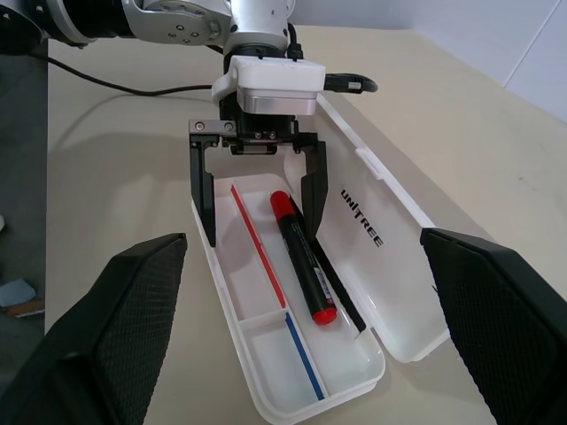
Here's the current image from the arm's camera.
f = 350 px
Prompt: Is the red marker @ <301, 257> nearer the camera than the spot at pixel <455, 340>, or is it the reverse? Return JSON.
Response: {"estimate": "spot at pixel <455, 340>"}

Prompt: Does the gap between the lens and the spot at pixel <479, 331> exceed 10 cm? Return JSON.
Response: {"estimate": false}

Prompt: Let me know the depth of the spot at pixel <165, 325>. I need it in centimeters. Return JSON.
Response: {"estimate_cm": 8.4}

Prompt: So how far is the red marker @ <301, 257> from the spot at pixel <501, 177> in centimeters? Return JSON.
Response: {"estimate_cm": 33.0}

